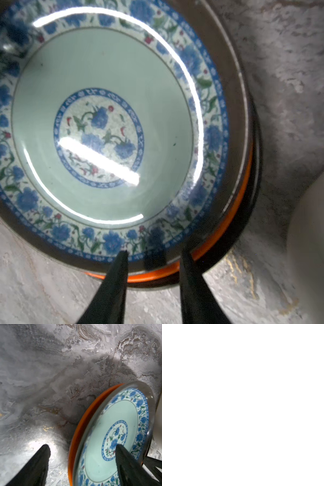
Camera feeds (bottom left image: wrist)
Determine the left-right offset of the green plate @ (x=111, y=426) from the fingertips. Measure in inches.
My estimate is 1.6 in to the right.
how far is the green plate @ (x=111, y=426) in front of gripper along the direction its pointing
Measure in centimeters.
4.6 cm along the approach axis.
